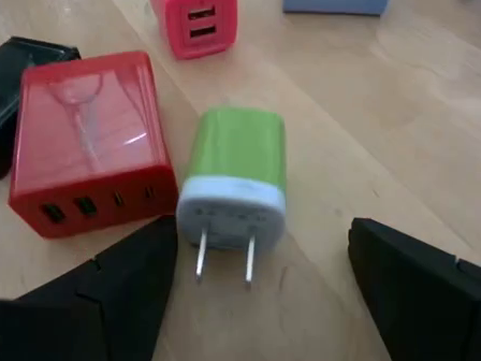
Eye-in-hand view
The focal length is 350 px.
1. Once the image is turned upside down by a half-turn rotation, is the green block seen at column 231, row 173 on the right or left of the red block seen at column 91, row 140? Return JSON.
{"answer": "left"}
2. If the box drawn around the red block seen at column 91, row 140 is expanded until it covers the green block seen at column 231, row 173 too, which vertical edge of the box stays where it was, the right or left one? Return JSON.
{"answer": "left"}
